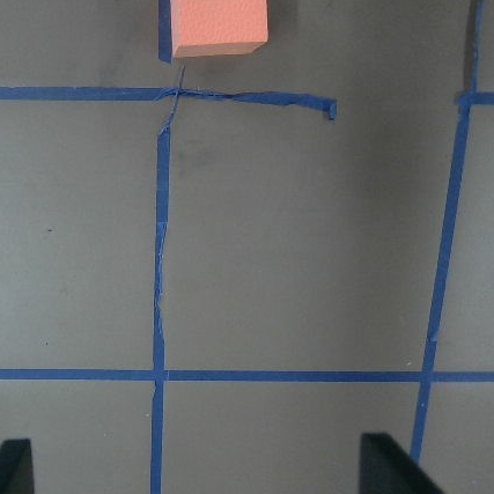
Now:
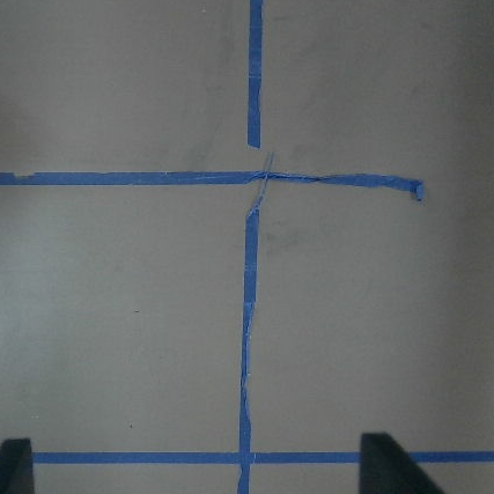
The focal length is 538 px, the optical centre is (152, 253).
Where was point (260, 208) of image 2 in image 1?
[172, 126]
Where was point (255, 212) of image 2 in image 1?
[166, 129]
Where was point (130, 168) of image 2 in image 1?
[39, 82]
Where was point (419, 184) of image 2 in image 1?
[332, 103]
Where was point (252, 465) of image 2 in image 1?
[166, 382]
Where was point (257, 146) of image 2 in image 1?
[168, 61]
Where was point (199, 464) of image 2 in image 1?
[115, 381]
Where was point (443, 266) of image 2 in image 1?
[354, 188]
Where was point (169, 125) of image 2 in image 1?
[78, 37]
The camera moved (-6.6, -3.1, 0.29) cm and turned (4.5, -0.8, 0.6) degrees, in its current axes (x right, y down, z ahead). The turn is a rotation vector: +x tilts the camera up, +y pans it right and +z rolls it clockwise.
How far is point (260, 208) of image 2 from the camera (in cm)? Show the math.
Same point in image 1: (172, 126)
Lens distortion: small
With the camera's turn undone = (172, 126) rotated by (-4.5, 0.8, -0.6) degrees = (178, 170)
Disparity in x = 178 - 260 = -82 px
Pixels from centre = 178 - 152 = 26 px
Depth = (focal length * move right - pixels from centre * move ahead) / disparity = (538 * (-6.6) - 26 * 0.29) / (-82) = (-3550.8 - 7.54) / (-82) = -3558.34 / (-82) = 43.4 cm
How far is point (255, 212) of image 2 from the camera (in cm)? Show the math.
Same point in image 1: (166, 129)
Lens distortion: small
With the camera's turn undone = (166, 129) rotated by (-4.5, 0.8, -0.6) degrees = (172, 173)
Disparity in x = 172 - 255 = -83 px
Pixels from centre = 172 - 152 = 20 px
Depth = (focal length * move right - pixels from centre * move ahead) / disparity = (538 * (-6.6) - 20 * 0.29) / (-83) = (-3550.8 - 5.8) / (-83) = -3556.6 / (-83) = 42.9 cm
